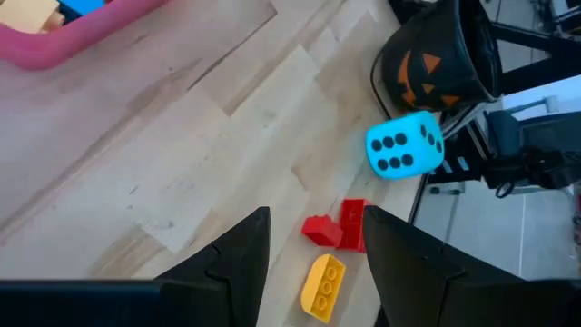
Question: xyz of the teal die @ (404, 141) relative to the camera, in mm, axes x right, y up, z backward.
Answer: 146, 33, -384

